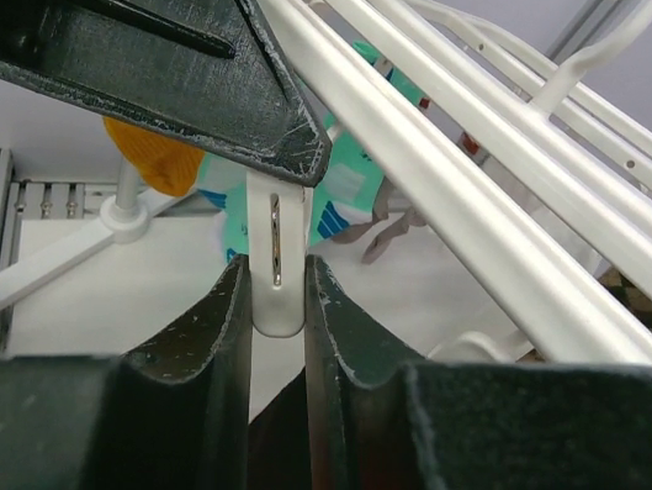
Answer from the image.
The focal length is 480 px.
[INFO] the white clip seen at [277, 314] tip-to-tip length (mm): 42
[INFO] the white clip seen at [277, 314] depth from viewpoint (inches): 5
